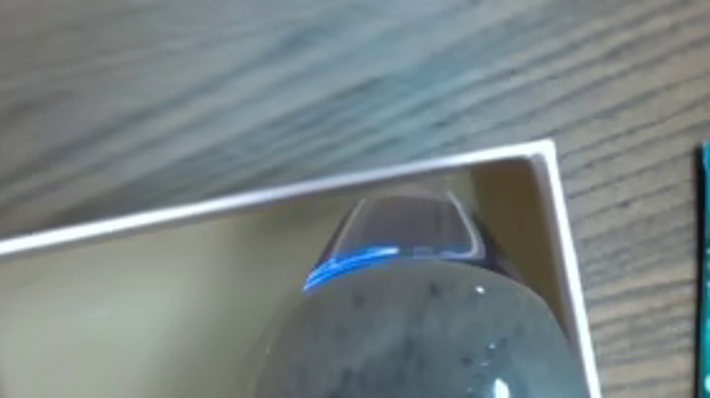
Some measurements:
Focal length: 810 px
**Question:** depth from camera for the surface at (x=691, y=103)
**Answer:** 303 mm

**Question:** If I'm looking through this camera, how far away is the surface at (x=143, y=289)?
**Answer:** 294 mm

**Question:** Depth of the surface at (x=546, y=13) from the viewer?
**Answer:** 302 mm

